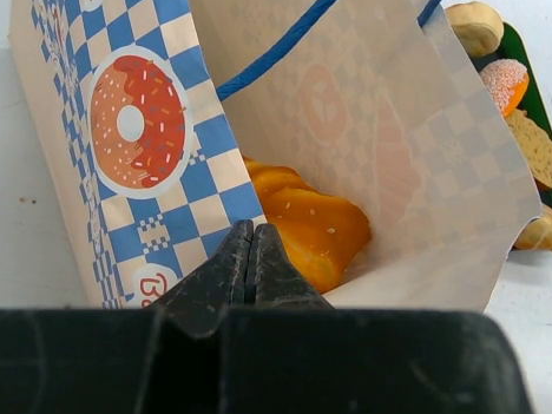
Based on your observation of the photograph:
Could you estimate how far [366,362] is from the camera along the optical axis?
3.3cm

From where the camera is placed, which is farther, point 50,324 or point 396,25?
point 396,25

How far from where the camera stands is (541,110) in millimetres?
602

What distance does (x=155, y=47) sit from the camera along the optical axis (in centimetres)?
15.6

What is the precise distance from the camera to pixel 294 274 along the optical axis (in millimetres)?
100

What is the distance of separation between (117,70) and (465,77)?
0.14 metres

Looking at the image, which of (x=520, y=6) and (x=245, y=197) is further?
(x=520, y=6)

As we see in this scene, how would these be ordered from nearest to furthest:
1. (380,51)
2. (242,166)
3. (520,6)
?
(242,166) → (380,51) → (520,6)

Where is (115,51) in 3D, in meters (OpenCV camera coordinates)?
(-0.060, -0.058, 0.168)

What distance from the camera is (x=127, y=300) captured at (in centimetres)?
18.3

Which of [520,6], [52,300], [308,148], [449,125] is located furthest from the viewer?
[520,6]

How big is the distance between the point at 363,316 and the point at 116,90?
15.9 centimetres

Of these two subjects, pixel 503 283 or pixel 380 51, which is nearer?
pixel 380 51

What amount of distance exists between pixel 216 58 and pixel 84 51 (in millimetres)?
210

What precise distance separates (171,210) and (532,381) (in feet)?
1.62

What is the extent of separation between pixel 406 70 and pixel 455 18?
15.39 inches

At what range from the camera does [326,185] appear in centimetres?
30.8

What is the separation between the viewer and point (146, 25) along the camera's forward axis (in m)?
0.16

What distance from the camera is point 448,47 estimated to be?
0.19 meters

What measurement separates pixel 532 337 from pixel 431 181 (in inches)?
15.75

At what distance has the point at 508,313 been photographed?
51.5 centimetres

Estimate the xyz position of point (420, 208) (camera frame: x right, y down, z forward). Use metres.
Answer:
(0.070, 0.000, 0.227)

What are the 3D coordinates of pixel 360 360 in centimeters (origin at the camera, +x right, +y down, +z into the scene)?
(0.6, 1.1, 3.3)
